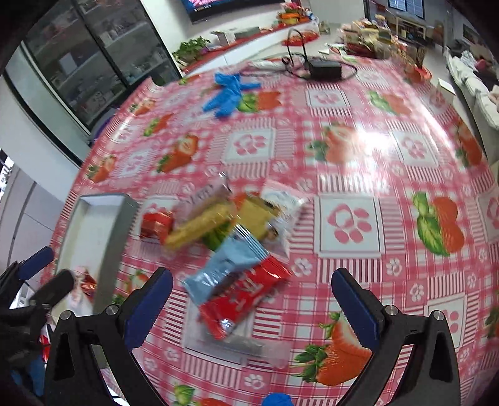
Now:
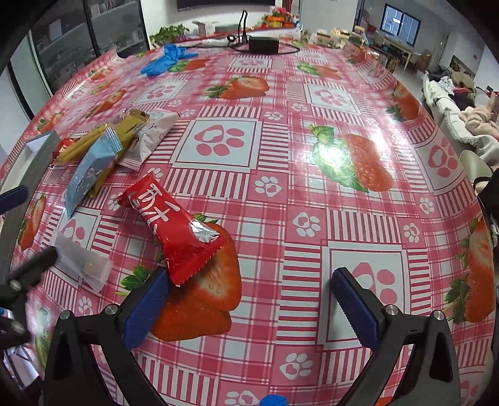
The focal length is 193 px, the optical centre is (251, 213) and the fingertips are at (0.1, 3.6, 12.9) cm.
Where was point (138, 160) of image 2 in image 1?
[284, 255]
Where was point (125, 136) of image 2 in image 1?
[260, 230]
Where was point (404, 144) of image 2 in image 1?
[471, 195]
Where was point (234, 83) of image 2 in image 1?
[330, 137]
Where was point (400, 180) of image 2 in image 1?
[468, 237]
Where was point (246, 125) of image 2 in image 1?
[367, 203]
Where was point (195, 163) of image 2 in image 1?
[338, 252]
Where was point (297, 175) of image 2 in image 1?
[411, 253]
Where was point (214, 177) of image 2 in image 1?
[357, 265]
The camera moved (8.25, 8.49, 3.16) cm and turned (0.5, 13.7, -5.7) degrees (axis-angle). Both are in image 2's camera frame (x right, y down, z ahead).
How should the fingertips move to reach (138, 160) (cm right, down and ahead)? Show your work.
In image 1: (284, 255)
Lens distortion: too large to triangulate
Depth ≈ 14.2 cm
Right of the camera ≈ -9.8 cm
Down from the camera ≈ -4.6 cm
Offset = (right, down, depth) − fingertips = (-9.8, -4.6, 14.2) − (0.1, 3.6, 12.9) = (-9.9, -8.2, 1.3) cm
Between the fingers? no
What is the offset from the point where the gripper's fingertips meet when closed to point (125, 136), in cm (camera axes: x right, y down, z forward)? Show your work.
In image 1: (260, 230)
Lens distortion: too large to triangulate
Depth ≈ 14.0 cm
Right of the camera ≈ -11.7 cm
Down from the camera ≈ -7.2 cm
Offset = (right, down, depth) − fingertips = (-11.7, -7.2, 14.0) − (0.1, 3.6, 12.9) = (-11.8, -10.8, 1.1) cm
Between the fingers? no
